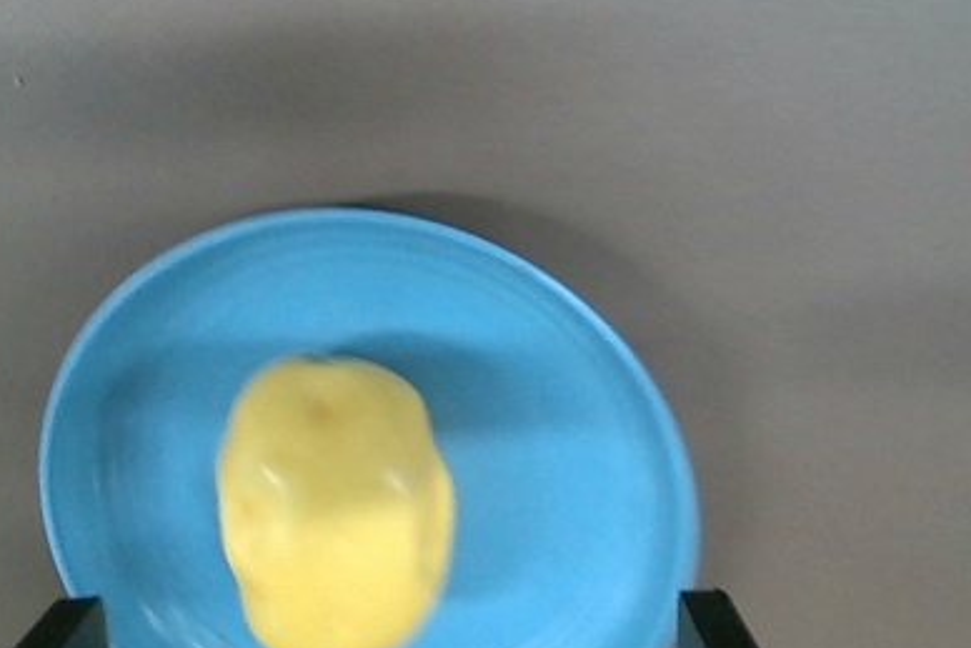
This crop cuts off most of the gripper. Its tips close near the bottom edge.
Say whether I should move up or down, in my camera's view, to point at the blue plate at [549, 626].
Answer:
Down
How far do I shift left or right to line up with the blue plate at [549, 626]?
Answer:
Right 1.6 inches
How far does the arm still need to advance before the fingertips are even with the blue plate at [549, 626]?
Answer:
Around 5.4 inches
